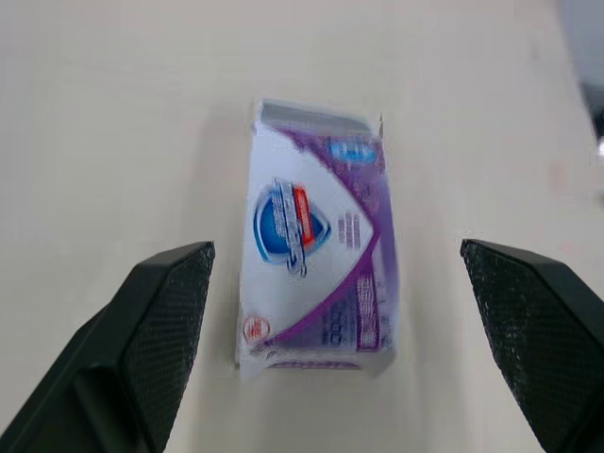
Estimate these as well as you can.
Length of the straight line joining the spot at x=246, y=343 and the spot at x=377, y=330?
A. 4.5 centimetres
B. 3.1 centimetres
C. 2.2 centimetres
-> A
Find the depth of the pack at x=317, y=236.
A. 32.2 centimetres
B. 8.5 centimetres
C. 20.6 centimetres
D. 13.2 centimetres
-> D
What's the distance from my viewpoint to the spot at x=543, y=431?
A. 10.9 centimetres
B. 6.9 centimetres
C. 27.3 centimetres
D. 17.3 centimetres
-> B
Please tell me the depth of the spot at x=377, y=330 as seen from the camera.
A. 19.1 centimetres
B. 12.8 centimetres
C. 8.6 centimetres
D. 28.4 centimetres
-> B
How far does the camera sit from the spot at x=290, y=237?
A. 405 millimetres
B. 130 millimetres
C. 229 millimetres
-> B
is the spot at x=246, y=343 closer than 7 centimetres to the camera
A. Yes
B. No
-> B
